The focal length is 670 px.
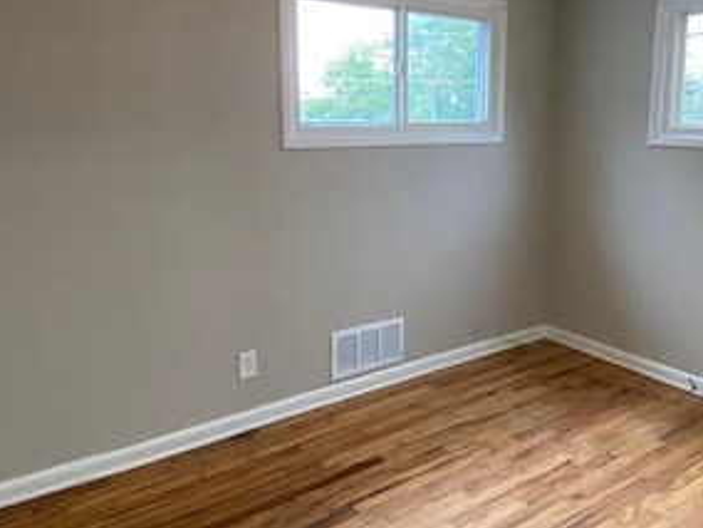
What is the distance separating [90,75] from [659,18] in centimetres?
276

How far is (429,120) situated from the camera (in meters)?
3.57

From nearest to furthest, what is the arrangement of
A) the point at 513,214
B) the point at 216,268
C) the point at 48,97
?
the point at 48,97, the point at 216,268, the point at 513,214

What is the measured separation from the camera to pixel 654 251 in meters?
3.55

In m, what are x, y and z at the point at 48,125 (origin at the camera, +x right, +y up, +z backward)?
(-1.08, 0.52, -2.53)

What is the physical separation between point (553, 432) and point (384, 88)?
1.87m

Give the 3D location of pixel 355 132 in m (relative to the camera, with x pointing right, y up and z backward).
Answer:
(0.03, 0.65, -3.26)

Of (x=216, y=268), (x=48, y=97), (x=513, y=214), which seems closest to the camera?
(x=48, y=97)

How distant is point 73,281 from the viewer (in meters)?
2.69

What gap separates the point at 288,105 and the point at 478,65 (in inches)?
51.7

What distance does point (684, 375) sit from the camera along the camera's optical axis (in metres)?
3.49

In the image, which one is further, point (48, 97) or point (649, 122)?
point (649, 122)

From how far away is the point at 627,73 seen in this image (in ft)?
11.5

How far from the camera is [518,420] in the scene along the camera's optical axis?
324 cm

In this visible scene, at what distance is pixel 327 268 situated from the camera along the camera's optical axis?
333 cm

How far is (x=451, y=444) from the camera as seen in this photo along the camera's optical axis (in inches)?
119

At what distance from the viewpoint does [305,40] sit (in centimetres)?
307

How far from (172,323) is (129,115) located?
87 cm

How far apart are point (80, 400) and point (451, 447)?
1.53 metres

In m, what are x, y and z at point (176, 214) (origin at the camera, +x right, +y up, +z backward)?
(-0.70, 0.22, -2.86)

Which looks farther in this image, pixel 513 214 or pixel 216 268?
pixel 513 214

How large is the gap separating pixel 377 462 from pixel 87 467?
3.75ft
